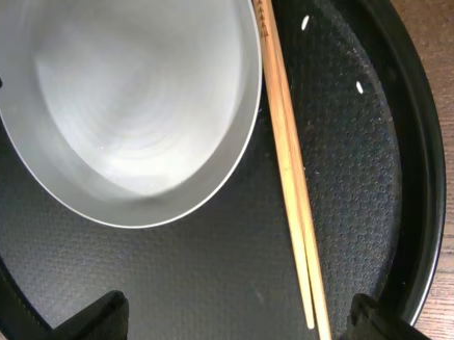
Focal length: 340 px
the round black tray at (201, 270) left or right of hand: Left.
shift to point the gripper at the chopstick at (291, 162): Right: 1.2 inches / up: 0.3 inches.
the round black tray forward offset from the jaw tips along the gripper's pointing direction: 4.4 inches.
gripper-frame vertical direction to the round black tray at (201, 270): Down.
